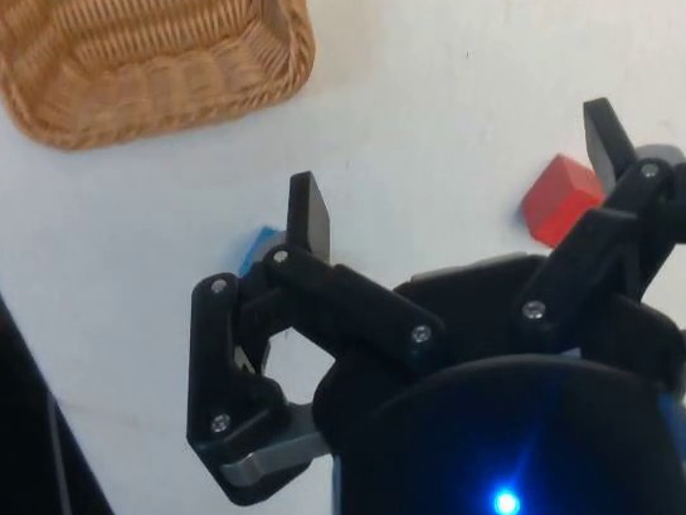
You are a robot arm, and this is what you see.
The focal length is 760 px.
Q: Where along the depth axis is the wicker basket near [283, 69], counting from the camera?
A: Its depth is about 0.470 m.
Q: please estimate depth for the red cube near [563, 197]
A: The camera is 0.530 m from the red cube near [563, 197].
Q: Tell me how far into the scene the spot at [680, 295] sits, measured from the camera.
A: The depth is 0.634 m.
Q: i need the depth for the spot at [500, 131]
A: 0.553 m or so.
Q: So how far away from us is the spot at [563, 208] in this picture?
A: Around 0.531 m.
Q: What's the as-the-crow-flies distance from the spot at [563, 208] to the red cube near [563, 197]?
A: roughly 0.008 m
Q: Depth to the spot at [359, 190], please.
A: I'd estimate 0.583 m.
